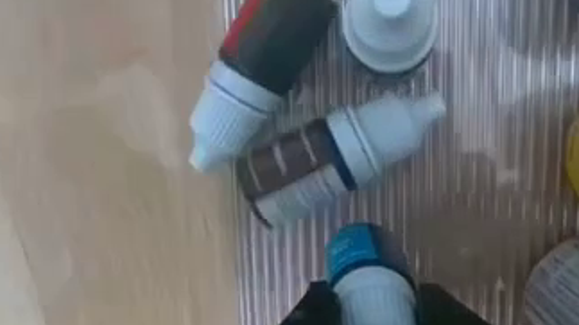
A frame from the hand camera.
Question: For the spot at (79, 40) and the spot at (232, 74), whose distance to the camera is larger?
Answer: the spot at (79, 40)

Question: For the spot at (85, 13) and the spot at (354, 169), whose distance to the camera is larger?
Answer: the spot at (85, 13)

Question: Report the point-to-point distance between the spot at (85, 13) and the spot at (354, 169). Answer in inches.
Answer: ~3.1 inches

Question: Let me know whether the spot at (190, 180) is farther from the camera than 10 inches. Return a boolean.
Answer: false

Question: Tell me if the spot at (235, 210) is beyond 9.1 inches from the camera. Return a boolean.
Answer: false

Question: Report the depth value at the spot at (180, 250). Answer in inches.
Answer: ~6.1 inches

